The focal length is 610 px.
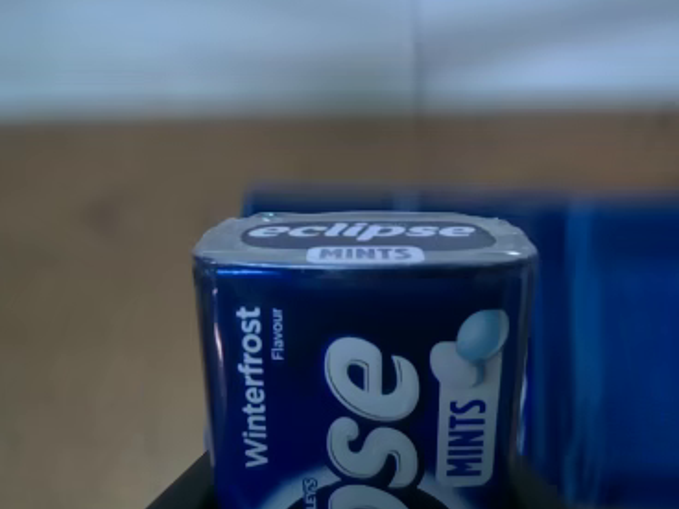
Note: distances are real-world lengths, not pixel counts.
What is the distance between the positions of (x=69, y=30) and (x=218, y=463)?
44.9cm

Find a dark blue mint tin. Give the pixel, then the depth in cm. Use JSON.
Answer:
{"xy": [369, 393], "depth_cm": 6.8}

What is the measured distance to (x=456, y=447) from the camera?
69 millimetres

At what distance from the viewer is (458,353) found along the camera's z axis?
0.216 ft

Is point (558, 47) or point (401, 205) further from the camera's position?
point (401, 205)

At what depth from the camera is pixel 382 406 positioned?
0.07 meters

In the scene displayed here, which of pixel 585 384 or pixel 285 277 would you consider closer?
pixel 285 277

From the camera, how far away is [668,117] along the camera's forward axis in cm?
43.9

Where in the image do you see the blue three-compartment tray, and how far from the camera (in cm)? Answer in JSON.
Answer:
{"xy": [676, 349], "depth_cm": 36.7}

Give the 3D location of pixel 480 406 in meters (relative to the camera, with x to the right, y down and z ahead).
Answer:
(0.016, 0.017, 0.068)

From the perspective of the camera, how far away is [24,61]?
48.4cm

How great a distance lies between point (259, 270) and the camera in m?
0.07

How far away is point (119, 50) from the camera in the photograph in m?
0.46

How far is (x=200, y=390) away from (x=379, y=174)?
20.1 centimetres

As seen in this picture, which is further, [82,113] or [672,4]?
[82,113]

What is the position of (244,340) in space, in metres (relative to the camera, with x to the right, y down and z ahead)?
(-0.010, 0.010, 0.068)

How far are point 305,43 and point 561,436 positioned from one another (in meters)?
0.30

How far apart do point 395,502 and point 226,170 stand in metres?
0.43

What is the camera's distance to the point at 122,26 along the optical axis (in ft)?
1.41
